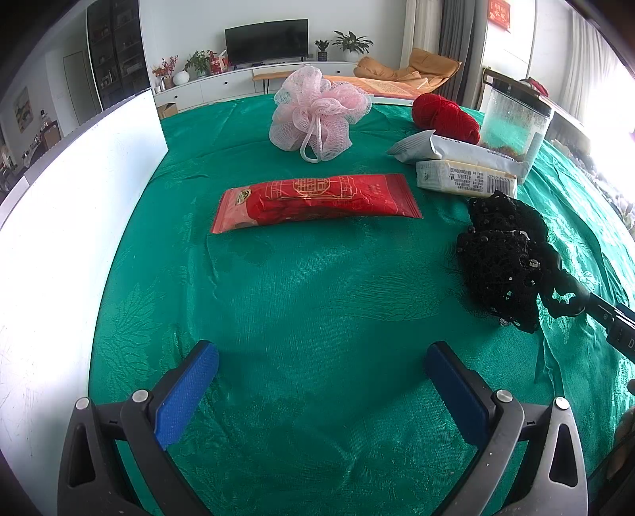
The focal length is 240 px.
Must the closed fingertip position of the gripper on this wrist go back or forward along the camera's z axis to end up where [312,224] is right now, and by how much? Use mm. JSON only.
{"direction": "forward", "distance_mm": 27}

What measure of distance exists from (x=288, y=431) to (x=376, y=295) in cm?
8.0

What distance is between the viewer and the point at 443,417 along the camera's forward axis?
3.46 inches

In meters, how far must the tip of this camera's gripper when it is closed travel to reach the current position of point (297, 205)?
0.076

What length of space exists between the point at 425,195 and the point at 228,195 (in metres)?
0.152

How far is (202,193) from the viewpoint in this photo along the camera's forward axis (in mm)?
183

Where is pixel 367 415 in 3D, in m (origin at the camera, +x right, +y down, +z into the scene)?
(0.020, 0.062, 0.091)

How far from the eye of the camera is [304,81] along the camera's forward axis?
0.538ft

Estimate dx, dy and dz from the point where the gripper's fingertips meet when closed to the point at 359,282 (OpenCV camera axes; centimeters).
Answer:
(2.1, -2.9, 0.1)

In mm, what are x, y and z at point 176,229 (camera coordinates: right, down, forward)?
(-108, -32, 158)

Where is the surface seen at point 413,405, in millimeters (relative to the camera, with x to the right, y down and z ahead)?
(42, 60, 93)

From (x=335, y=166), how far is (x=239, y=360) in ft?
0.575

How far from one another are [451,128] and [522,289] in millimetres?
229

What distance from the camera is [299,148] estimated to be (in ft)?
0.696

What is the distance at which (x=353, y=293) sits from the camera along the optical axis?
0.128 meters

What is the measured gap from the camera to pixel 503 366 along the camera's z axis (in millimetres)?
99

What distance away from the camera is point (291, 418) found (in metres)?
0.091

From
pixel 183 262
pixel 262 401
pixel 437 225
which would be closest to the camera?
pixel 262 401

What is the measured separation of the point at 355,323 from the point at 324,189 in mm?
79

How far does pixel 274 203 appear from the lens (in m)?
0.140

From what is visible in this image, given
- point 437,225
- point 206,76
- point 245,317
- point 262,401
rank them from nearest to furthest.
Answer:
point 262,401 < point 245,317 < point 437,225 < point 206,76

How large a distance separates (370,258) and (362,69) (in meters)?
2.109

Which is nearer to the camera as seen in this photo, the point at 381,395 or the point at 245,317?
the point at 381,395

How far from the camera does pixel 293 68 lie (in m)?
1.809

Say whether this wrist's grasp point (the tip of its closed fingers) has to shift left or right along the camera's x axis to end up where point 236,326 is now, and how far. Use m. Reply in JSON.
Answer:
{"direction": "left", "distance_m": 0.042}

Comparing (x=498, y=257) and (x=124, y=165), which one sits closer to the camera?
(x=498, y=257)

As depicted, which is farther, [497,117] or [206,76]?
[206,76]
